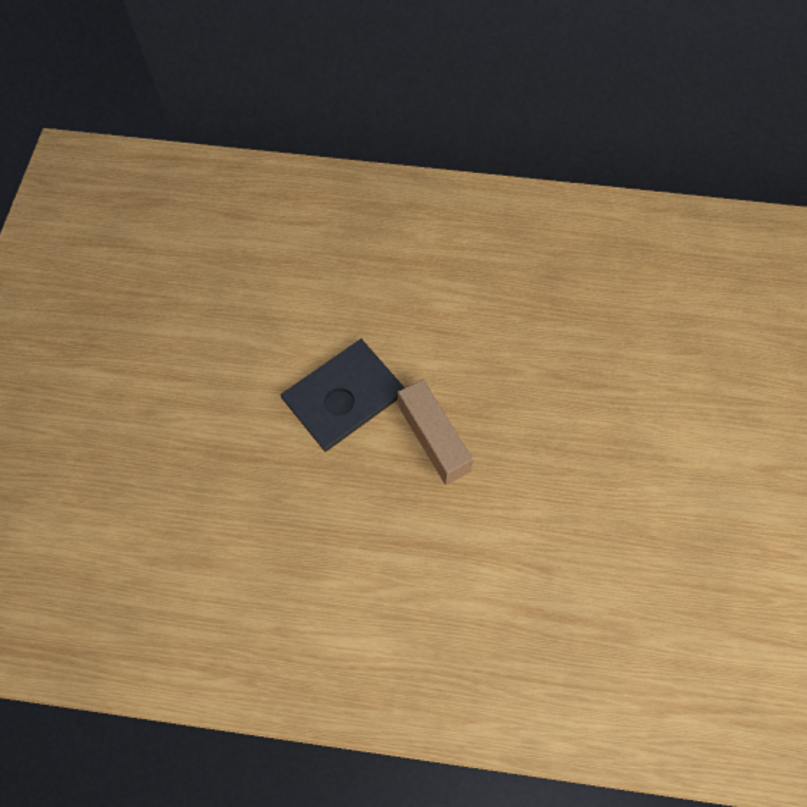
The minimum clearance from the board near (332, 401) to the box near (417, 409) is 0.005 metres.
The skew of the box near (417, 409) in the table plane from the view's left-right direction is 61°.
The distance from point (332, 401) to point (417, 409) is 0.080 metres.
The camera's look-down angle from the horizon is 66°.
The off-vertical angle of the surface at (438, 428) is 90°.
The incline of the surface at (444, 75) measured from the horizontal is 90°.
